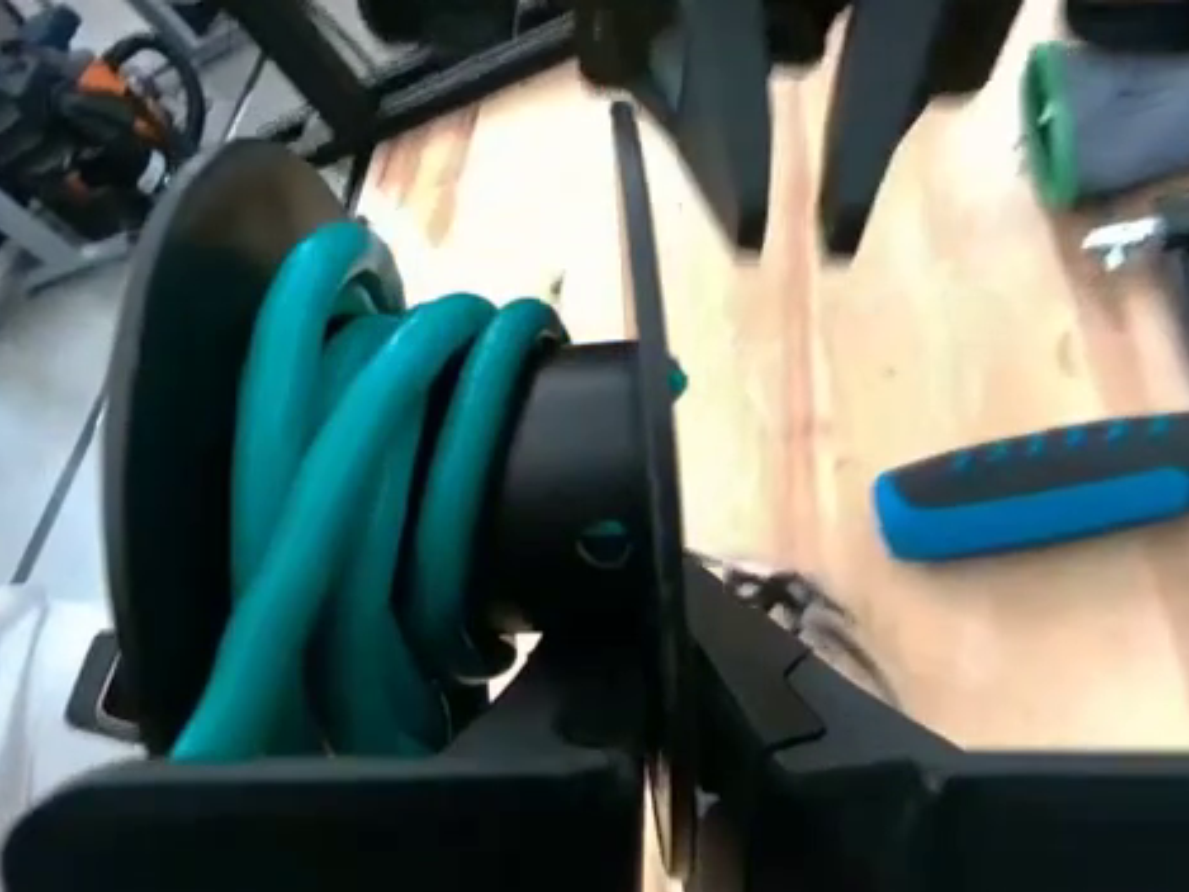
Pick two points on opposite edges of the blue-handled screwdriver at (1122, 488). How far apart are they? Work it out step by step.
Actual size ≈ 3.1 cm
Endpoints: (1108, 420), (1130, 527)
Size in the image = √((1130 − 1108)² + (527 − 420)²) = 109 px
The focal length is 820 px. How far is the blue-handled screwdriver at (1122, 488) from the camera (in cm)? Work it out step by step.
Depth = focal length × actual size ÷ size in the image = 820 × 3.1 ÷ 109 = 23.3 cm
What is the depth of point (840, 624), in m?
0.271
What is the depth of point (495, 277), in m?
0.472
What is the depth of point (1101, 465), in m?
0.231
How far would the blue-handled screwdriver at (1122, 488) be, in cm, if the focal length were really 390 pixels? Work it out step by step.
Depth = focal length × actual size ÷ size in the image = 390 × 3.1 ÷ 109 = 11.1 cm
